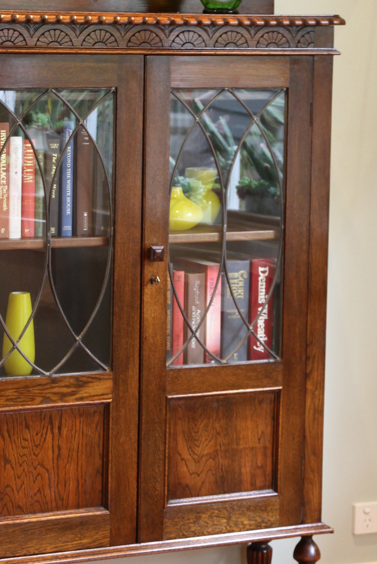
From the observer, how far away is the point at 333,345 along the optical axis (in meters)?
3.22

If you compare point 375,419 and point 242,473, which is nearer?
point 242,473

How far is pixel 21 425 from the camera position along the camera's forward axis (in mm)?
2536

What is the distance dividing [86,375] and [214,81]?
0.69 meters

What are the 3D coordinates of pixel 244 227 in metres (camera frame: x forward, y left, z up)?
(2.71, -0.12, 0.12)

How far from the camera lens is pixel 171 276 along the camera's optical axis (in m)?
2.66

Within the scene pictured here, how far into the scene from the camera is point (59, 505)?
2597 millimetres

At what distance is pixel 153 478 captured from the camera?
268 cm

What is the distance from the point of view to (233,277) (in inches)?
107

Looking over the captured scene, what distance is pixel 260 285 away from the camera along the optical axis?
2.76m

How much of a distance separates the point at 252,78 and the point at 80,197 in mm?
474

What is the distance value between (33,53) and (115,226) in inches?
15.9

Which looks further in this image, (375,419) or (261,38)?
(375,419)

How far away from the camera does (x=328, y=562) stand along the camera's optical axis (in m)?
3.29

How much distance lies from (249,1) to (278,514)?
1222 millimetres

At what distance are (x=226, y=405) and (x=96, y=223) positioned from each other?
20.7 inches

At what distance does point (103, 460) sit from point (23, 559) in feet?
0.87

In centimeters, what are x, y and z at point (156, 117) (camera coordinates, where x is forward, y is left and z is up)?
(256, 7, 35)

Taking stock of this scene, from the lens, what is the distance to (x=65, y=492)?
2.60 m

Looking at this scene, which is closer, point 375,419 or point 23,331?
point 23,331

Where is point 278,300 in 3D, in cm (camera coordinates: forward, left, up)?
(278, -20, -4)
